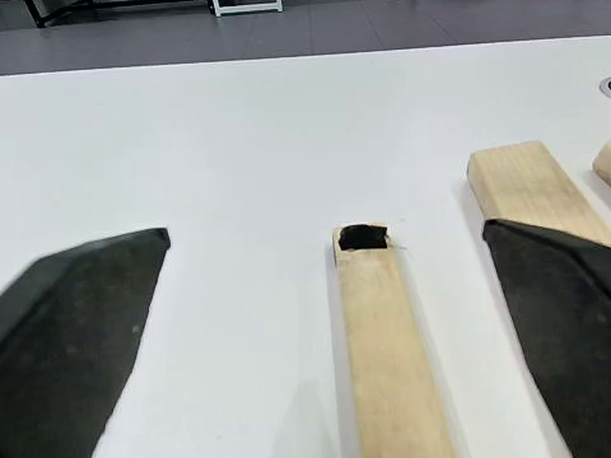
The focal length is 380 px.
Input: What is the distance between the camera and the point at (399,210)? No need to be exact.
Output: about 22 cm
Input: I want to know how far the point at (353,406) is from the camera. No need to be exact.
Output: about 15 cm
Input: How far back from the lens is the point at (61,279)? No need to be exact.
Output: about 6 cm
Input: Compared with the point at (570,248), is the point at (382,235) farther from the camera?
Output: yep
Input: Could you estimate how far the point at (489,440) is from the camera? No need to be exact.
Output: about 13 cm
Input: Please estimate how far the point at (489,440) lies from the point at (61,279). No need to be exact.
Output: about 14 cm
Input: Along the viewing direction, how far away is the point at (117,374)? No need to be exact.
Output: about 7 cm
